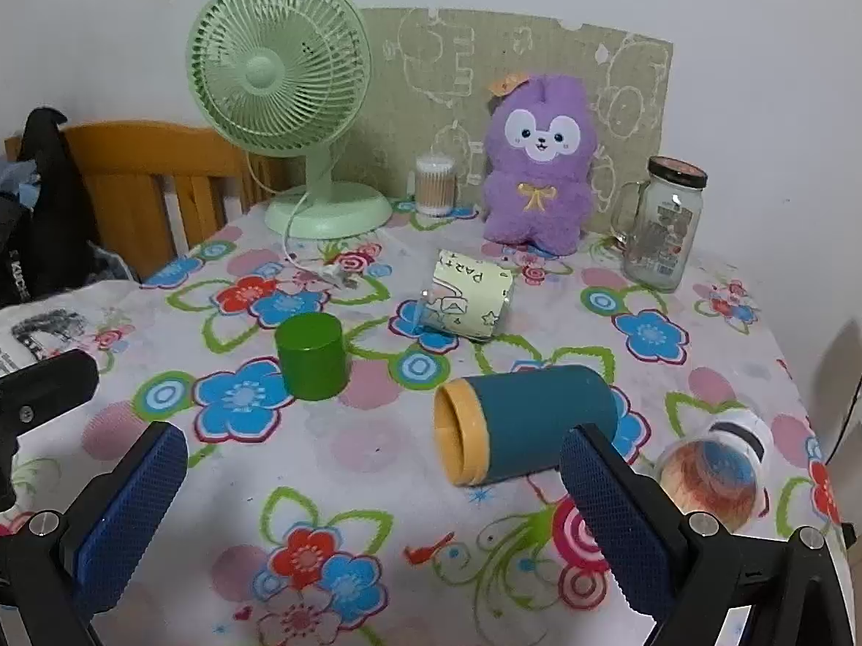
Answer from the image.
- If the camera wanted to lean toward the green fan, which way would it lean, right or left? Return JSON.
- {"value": "left"}
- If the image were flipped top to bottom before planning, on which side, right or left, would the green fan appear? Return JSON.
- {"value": "left"}
